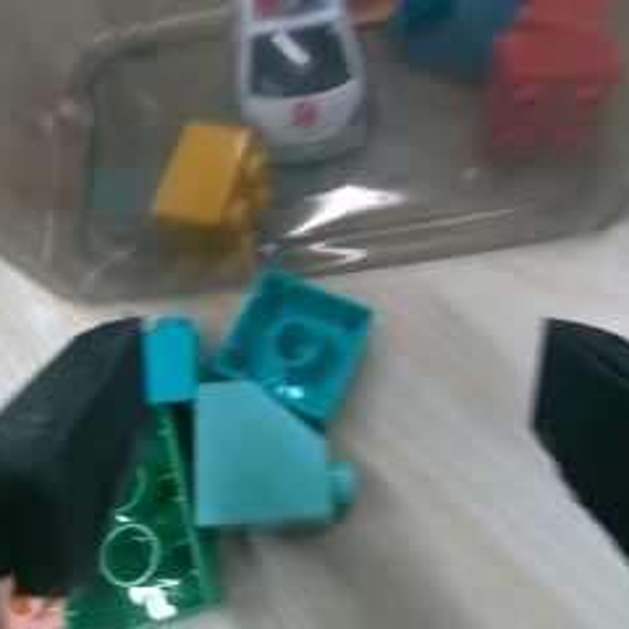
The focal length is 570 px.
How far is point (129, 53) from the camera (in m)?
0.226
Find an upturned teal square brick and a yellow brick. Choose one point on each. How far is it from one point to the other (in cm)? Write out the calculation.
Upturned teal square brick: pixel (294, 344), depth ≈ 15.2 cm
Yellow brick: pixel (210, 184), depth ≈ 15.0 cm
Offset in the image plane ≈ 4.8 cm
Depth offset = 15.2 - 15.0 = 0.2 cm
Total distance = √(offset in the image plane² + depth offset²) = √(4.8² + 0.2²) = 4.8 cm
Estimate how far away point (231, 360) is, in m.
0.148
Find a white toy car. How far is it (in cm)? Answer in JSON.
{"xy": [302, 72], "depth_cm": 17.2}
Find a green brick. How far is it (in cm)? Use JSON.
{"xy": [145, 543], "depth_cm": 13.5}
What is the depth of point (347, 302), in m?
0.148
